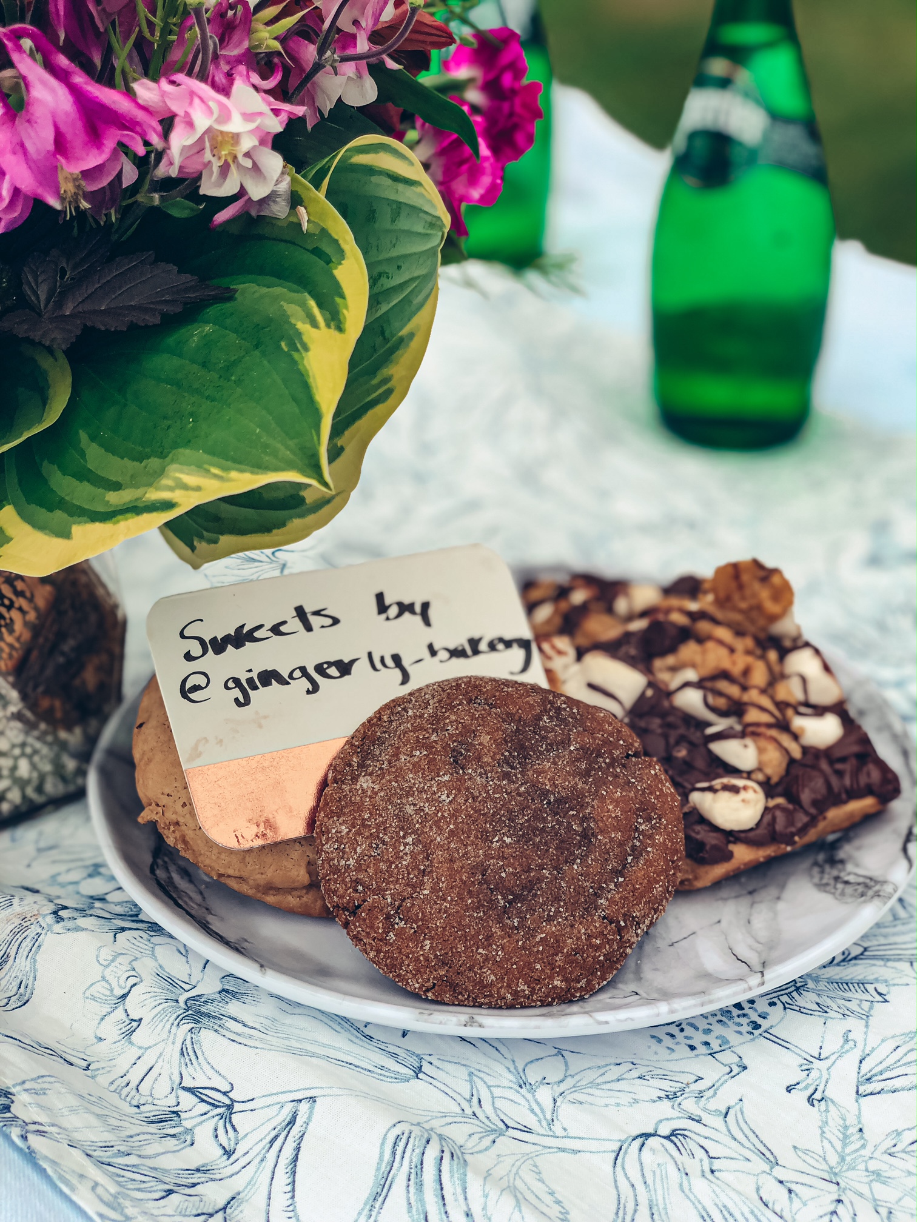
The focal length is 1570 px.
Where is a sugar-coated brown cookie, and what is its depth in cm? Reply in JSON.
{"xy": [495, 844], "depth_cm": 34.9}
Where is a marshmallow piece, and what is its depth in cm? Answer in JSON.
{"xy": [613, 678], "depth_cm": 42.7}
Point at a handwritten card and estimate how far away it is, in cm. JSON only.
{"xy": [319, 672], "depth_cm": 39.1}
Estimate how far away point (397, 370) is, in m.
0.354
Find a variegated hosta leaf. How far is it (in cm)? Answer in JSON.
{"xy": [375, 359], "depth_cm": 35.2}
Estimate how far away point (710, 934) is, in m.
0.371
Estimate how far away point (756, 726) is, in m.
0.414
